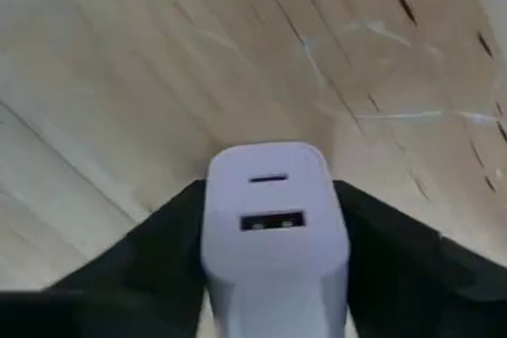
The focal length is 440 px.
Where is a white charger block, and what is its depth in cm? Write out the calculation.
Location: (268, 239)
Edge pixels: (201, 257), (348, 257)
Apparent size = 348 - 201 = 147 px
Actual size ~ 2.6 cm
Depth = focal length * actual size / apparent size = 440 * 2.6 / 147 = 7.8 cm
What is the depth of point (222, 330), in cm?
8.6
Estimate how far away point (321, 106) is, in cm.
10.8
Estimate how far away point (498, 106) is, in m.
0.108
